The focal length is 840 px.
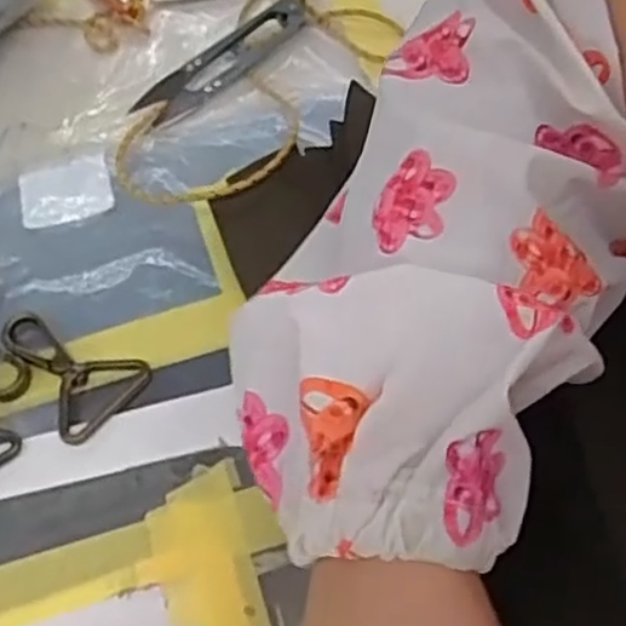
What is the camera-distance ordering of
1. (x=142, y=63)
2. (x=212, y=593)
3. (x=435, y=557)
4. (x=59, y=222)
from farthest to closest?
1. (x=142, y=63)
2. (x=59, y=222)
3. (x=212, y=593)
4. (x=435, y=557)

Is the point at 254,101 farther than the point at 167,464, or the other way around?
the point at 254,101

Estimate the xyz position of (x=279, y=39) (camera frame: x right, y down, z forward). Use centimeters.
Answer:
(-1.7, -14.2, 44.5)

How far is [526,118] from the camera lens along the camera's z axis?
0.253 metres

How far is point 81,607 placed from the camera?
0.979ft

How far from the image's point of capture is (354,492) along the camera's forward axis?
0.203 metres

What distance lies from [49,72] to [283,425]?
29.2 centimetres

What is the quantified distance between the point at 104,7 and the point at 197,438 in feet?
0.863

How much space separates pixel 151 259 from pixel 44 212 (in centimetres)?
5.8

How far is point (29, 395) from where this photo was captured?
1.135 ft

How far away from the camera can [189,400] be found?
1.107ft

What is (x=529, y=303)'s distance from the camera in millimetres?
216

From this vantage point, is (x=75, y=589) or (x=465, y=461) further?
(x=75, y=589)

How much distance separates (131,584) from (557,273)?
0.185 m

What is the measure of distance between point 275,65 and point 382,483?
0.955 ft

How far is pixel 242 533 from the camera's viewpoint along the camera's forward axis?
306 mm

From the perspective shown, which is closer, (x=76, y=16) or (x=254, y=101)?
(x=254, y=101)

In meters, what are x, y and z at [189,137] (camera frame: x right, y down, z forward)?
(-0.058, -0.084, 0.413)

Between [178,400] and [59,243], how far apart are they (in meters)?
0.099

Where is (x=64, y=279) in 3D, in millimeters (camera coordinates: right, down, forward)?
(-107, -14, 376)

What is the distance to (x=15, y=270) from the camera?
1.237 ft

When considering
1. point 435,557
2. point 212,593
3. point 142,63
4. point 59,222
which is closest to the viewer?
point 435,557

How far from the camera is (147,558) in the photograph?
305 mm
